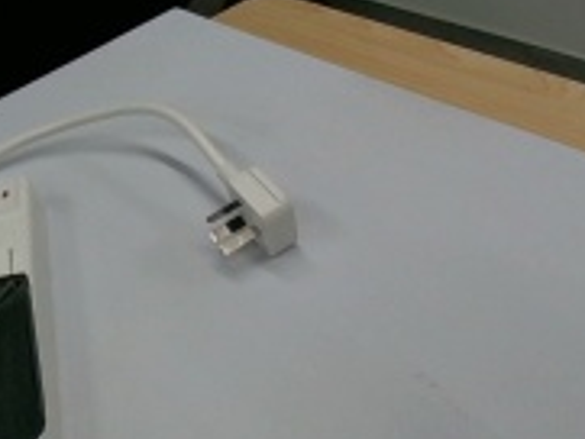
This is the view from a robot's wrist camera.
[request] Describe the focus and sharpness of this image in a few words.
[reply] Slightly blurry, low resolution
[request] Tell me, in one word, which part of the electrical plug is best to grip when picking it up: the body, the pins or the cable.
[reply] Body
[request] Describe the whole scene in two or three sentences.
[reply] A white electrical plug with its cable lies on a pale, bluish-grey surface. At the left edge, part of a white object is visible with something dark green in front of or on top of it. A strip of light wood runs across the top right, and the top left corner is dark.
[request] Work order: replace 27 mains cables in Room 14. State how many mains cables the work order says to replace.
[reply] The work order says to replace 27 mains cables.
[request] is the point at x=486, y=330 more distant from the lens than the point at x=92, y=288
Reply YES or NO.
[reply] NO.
[request] what depth is the point at x=376, y=427 at
Reply in plain English.
[reply] 264 mm.
[request] Compute the depth of the plug near x=256, y=211 in camera coordinates. Reply in plain English.
[reply] The camera is 321 mm from the plug near x=256, y=211.
